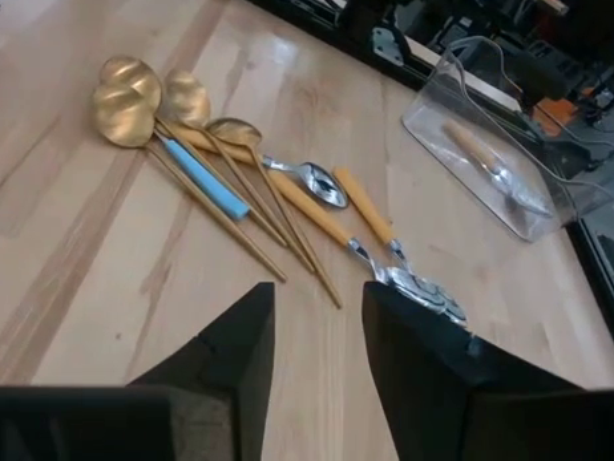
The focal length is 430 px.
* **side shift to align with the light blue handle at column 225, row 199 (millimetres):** 52 left
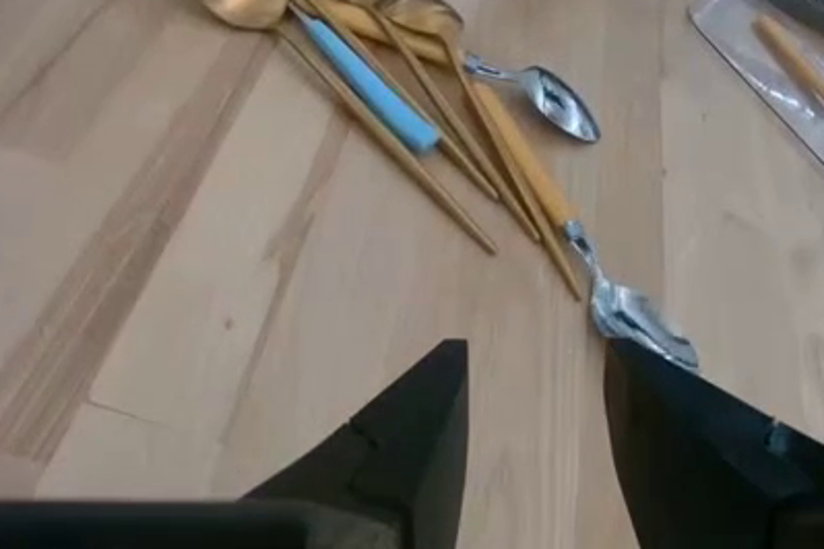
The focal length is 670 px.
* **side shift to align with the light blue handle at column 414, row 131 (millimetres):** 39 left
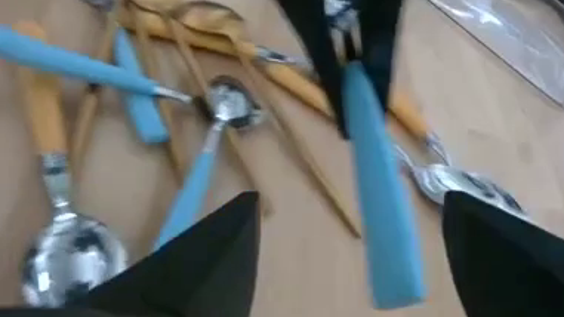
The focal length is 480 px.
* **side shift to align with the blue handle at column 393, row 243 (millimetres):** 14 right
